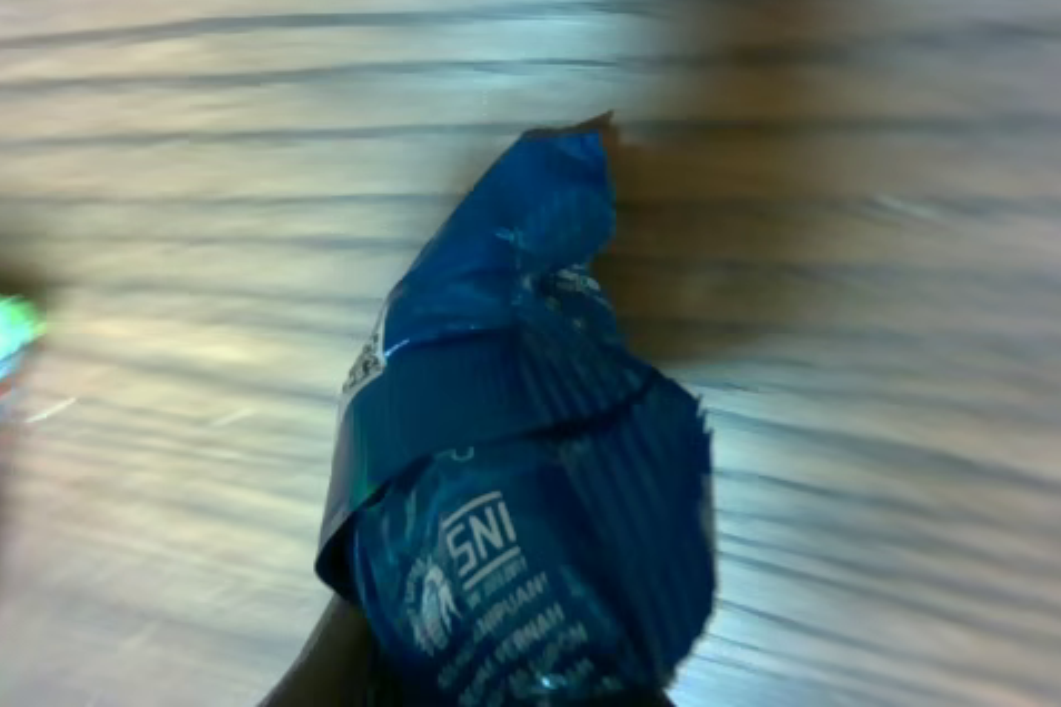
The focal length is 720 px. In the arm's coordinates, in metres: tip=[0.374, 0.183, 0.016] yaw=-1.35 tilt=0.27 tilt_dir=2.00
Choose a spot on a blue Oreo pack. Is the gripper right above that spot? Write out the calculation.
Blue Oreo pack: at (514, 532)
Going straight down, the gripper lands at: (503, 461)
Gap right in the picture ≈ 0.011 m
Gap up in the picture ≈ 0.031 m, ignoring height (the point only appears below the landing spot because of the viewpoint)
Picture right, in the arm's axes = (cos(yaw), sin(yaw)) = (cos(-1.35), sin(-1.35)) = (0.219, -0.976)
Picture up, in the arm's axes = (-sin(yaw), cos(yaw)) = (0.976, 0.219)
Move = gap right × picture right + gap up × picture up = 0.011 × (0.219, -0.976) + 0.031 × (0.976, 0.219) = (0.033, -0.004) m
Goal = tip + move = (0.374, 0.183) + (0.033, -0.004) = (0.407, 0.179) m
Length of the move = √(0.033² + (-0.004)²) = 0.033 m
Lined up (within 0.02 m)? 0.033 ≥ 0.02, so no
